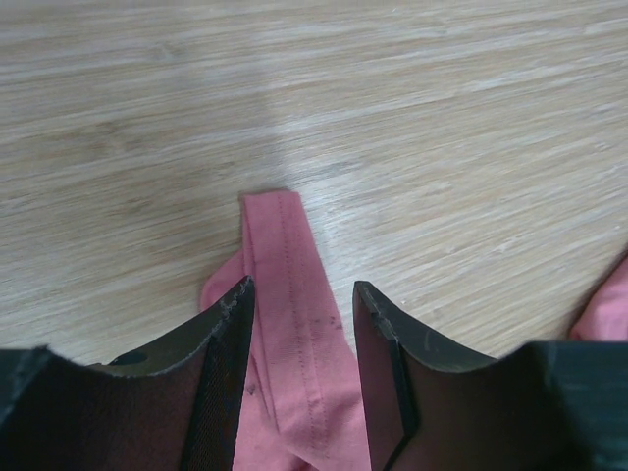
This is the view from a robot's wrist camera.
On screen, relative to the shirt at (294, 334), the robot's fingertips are higher.
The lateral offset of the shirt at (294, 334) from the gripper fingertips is 6 millimetres left.
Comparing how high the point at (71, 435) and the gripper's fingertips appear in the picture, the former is lower.
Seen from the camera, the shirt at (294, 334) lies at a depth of 172 millimetres.
